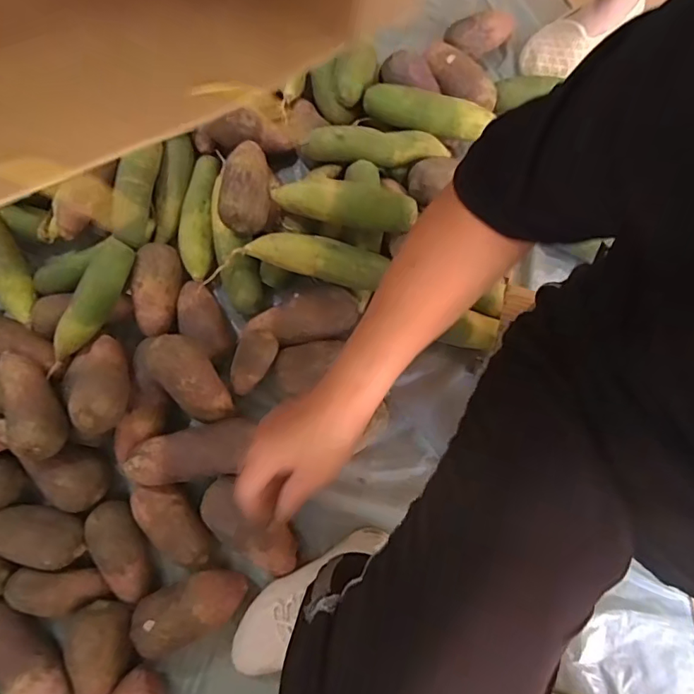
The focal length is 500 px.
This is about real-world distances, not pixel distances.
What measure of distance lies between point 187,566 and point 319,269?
437 mm

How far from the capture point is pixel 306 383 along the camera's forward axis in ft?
2.206

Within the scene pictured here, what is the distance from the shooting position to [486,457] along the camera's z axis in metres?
0.365

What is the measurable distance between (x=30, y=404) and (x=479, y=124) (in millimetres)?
745

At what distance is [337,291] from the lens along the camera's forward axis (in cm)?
70.5

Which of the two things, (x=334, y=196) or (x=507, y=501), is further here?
(x=334, y=196)

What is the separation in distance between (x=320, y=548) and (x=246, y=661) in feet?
0.522

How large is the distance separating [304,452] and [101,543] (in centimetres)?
44.8

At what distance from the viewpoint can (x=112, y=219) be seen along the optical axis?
0.767 meters

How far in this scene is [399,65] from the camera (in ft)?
2.552

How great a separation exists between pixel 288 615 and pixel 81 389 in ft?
1.228

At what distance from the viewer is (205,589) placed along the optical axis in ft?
2.076

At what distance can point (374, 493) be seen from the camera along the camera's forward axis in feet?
2.311

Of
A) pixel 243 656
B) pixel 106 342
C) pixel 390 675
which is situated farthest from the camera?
pixel 106 342

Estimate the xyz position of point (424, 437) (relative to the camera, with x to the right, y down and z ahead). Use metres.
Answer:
(0.112, 0.130, 0.715)

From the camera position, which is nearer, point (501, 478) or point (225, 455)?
point (501, 478)

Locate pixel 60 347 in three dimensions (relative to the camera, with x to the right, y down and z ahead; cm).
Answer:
(-40.8, 0.1, 70.8)

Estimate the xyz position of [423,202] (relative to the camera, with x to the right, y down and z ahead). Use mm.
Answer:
(112, -212, 729)

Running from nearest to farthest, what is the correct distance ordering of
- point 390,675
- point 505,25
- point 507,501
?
point 390,675 → point 507,501 → point 505,25

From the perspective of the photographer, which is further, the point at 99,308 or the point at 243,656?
the point at 99,308

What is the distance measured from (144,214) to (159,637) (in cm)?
59.6

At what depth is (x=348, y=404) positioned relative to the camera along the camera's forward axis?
0.349 metres

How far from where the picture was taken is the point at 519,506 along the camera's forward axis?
344 millimetres
